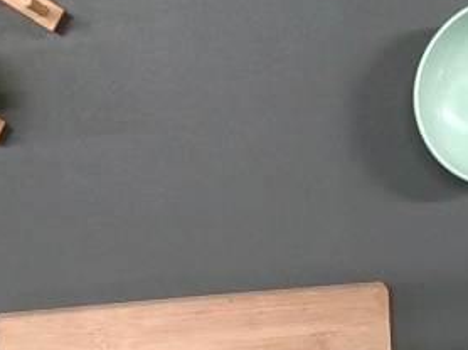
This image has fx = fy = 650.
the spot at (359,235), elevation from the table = 0.0 centimetres
